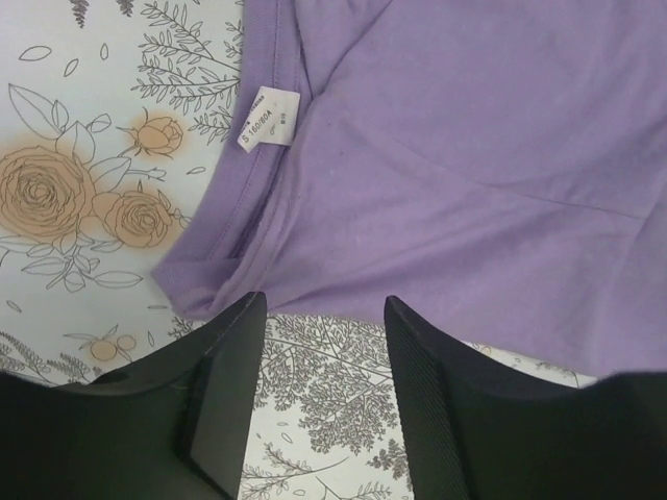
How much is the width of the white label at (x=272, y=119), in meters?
0.023 m
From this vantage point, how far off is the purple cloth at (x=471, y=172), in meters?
0.223 m
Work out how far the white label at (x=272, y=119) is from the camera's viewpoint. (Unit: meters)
0.192 m
